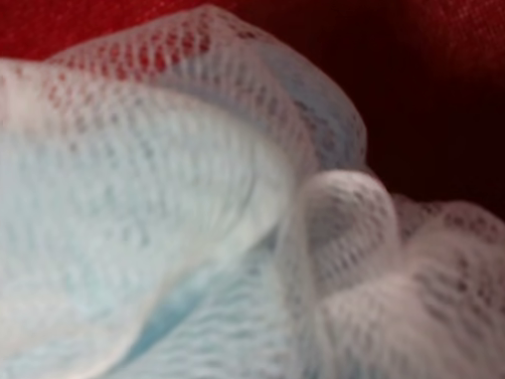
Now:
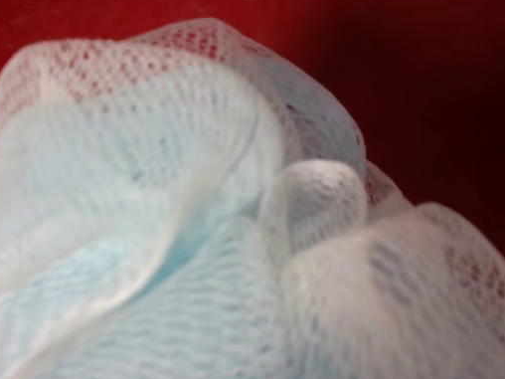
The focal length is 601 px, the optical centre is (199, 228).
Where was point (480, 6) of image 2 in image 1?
out of view
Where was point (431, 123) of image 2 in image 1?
out of view
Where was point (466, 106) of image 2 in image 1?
out of view
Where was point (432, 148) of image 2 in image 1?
out of view
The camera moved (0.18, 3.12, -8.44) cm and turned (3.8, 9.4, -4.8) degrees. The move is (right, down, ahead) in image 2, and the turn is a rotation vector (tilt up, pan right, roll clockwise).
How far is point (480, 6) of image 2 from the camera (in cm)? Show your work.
In image 1: out of view, so can't triangulate
Estimated depth ≈ 19.0 cm
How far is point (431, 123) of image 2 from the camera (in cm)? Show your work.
In image 1: out of view, so can't triangulate
Estimated depth ≈ 20.6 cm
